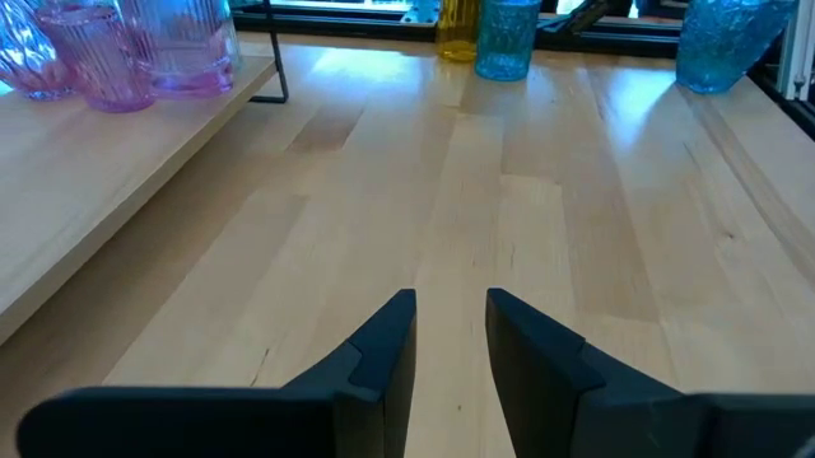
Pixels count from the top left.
Along where the gripper points, the separation between its tips and the ribbed pink vase at (182, 29) is 8.6 inches.
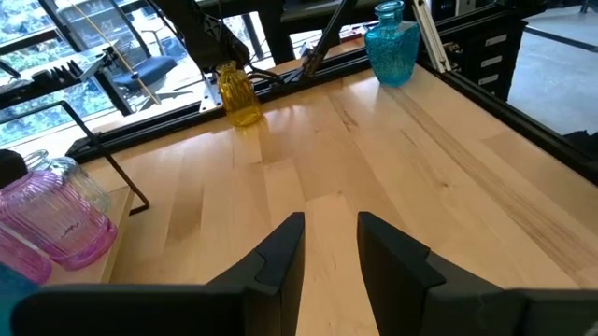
Along where the gripper points, the separation between its tips and the pink vase at (47, 211) is 6.2 inches.
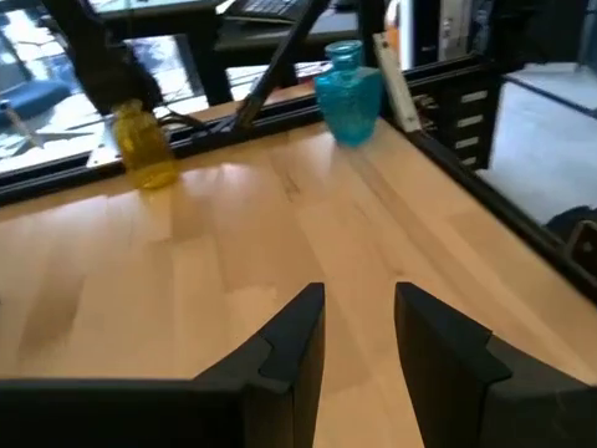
Along where the gripper points, the separation between its tips and the blue vase at (348, 85) is 17.4 inches.
